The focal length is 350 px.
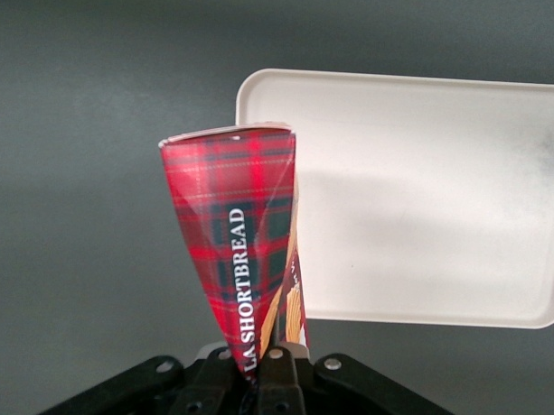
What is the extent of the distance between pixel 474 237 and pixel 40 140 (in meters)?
0.481

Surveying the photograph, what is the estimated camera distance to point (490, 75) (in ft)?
1.165

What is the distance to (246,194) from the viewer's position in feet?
0.323

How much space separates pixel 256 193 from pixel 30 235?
0.401m

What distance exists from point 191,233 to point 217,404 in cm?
4.6

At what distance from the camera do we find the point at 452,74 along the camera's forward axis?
356 mm

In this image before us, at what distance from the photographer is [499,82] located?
355 mm

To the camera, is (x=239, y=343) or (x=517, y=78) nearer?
(x=239, y=343)

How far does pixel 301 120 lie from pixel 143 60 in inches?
6.86

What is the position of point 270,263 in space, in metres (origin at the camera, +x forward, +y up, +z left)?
(0.107, -0.017, 0.002)

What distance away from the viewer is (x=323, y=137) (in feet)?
1.208

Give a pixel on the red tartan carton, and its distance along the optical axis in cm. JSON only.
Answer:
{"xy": [239, 235], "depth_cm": 10.1}

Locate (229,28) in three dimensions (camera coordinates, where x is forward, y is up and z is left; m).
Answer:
(0.357, 0.182, 0.048)

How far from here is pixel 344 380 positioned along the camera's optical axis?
0.099 m

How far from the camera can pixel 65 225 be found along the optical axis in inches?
15.37

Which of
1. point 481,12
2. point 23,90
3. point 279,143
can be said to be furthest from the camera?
point 23,90

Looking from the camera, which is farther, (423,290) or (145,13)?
(423,290)

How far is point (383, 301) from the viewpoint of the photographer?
1.283ft
